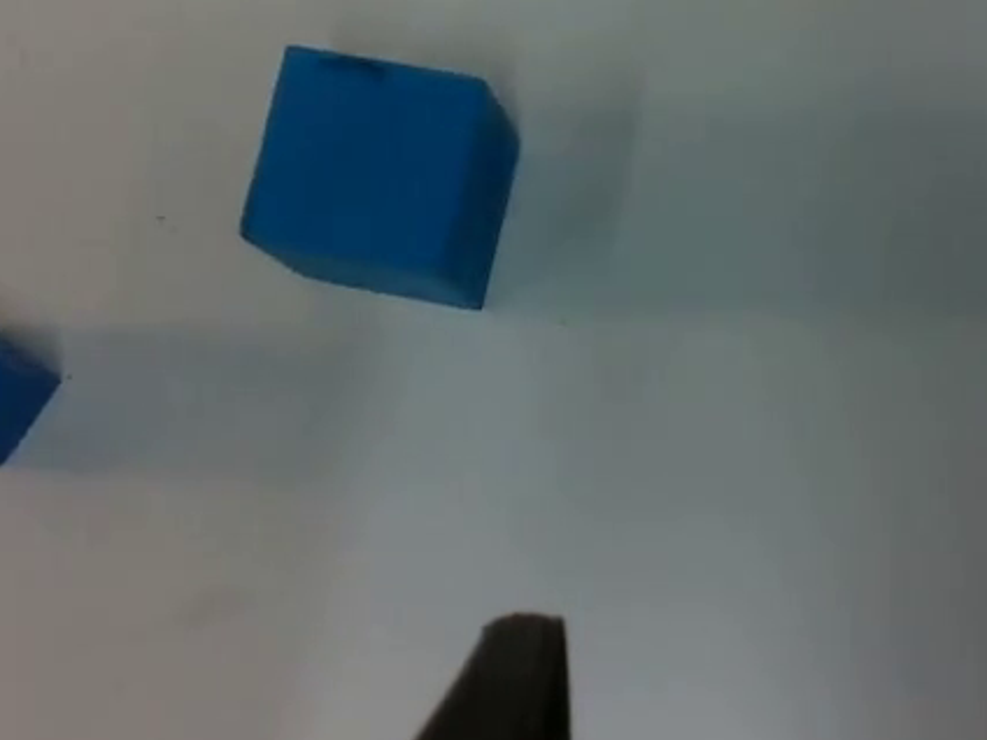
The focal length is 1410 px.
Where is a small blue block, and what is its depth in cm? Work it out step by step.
Position in the image: (385, 168)
Opposite edges: (262, 148), (505, 202)
Apparent size = √((505 - 262)² + (202 - 148)²) = 249 px
Real size ≈ 6.2 cm
Distance from the camera = focal length × real size / apparent size = 1410 × 6.2 / 249 = 35.1 cm
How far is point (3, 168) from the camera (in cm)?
39.7
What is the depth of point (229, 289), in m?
0.38
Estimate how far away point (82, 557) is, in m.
0.37
